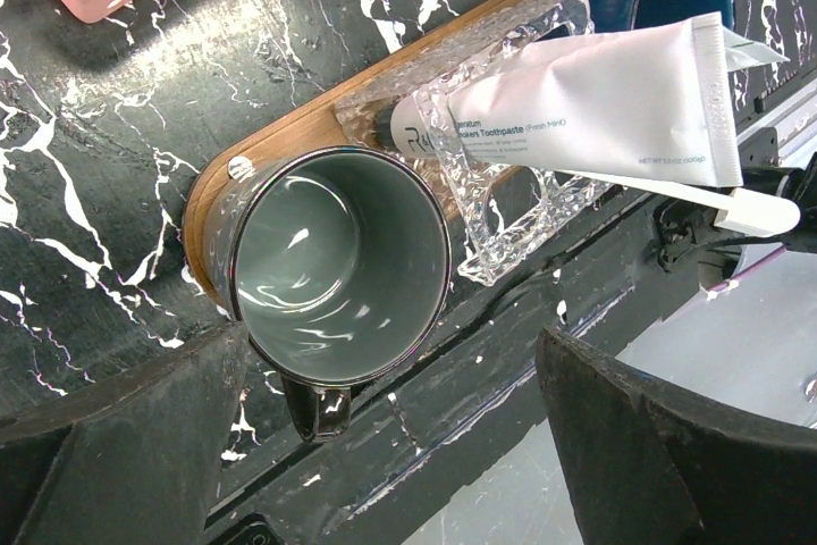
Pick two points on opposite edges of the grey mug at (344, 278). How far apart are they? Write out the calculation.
True size ≈ 9.0 cm
Edge pixels: (275, 162), (396, 364)
Apparent size = √((396 - 275)² + (364 - 162)²) = 235 px
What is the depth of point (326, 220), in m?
0.257
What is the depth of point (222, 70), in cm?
25.0
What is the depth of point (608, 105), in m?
0.149
